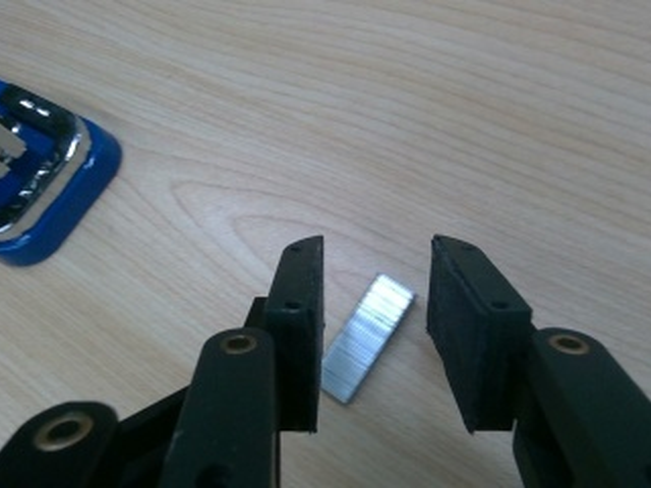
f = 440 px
Need to know how much deeper the surface at (298, 151) is than the surface at (385, 468). Give it in centimetres. Format: JSON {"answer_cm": 4.1}
Need to know how much deeper the surface at (409, 393) is than the surface at (556, 369). Give it in centimetres. Format: JSON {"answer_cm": 6.2}
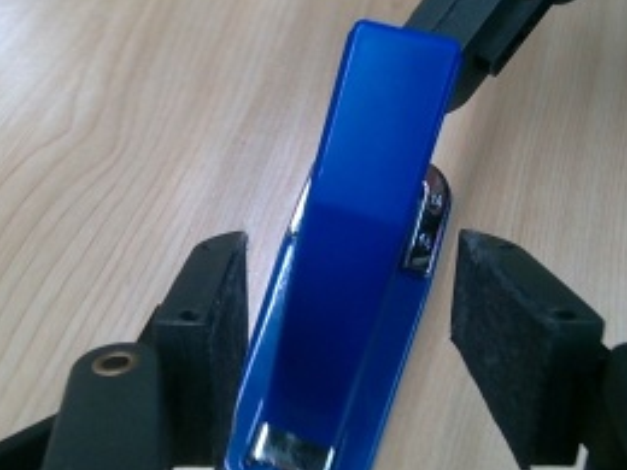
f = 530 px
Need to know how much deeper the surface at (481, 439) is than the surface at (302, 432). Give it in centimetres. Format: JSON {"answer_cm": 3.5}
Need to know how much deeper the surface at (555, 201) is than the surface at (449, 78). Give it in centimetres. Format: JSON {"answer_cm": 10.8}
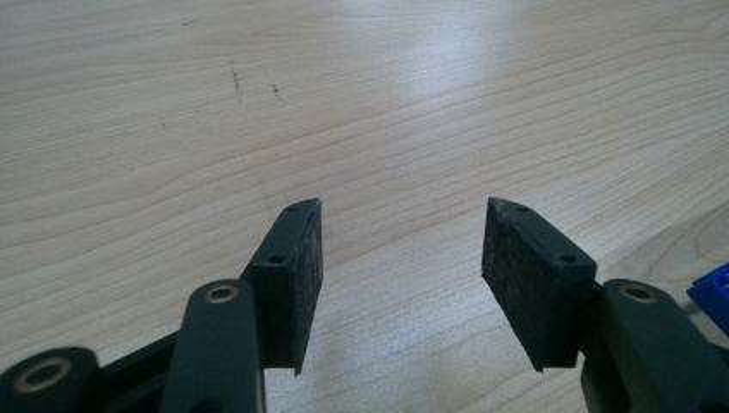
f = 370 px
Need to know how much deeper the surface at (215, 40) is than the surface at (575, 229). Give it in centimetres. Format: JSON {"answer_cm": 7.9}
Need to know how much deeper the surface at (155, 198) is than the surface at (387, 382). Give it in centimetres. Format: JSON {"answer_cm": 4.4}
